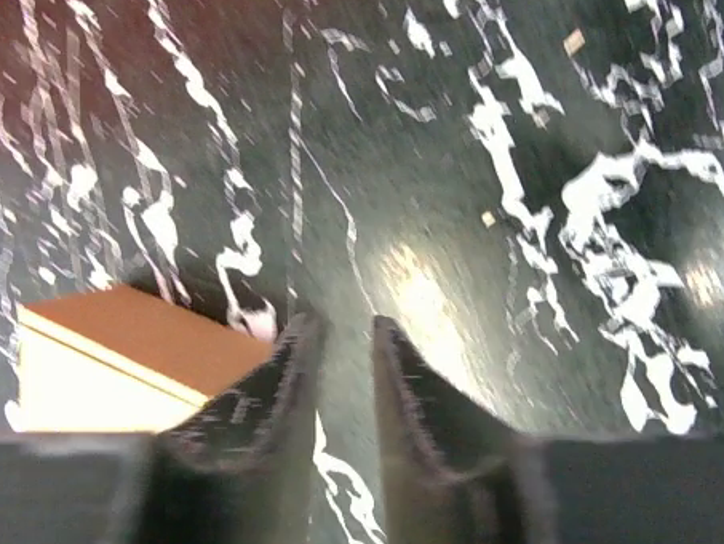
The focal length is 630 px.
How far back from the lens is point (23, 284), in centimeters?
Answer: About 31 centimeters
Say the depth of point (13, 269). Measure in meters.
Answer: About 0.31 meters
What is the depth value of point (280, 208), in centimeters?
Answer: About 24 centimeters
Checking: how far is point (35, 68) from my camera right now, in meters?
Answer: About 0.27 meters
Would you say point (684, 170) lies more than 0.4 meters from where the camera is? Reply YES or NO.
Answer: NO
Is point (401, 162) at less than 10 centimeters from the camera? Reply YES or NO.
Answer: NO
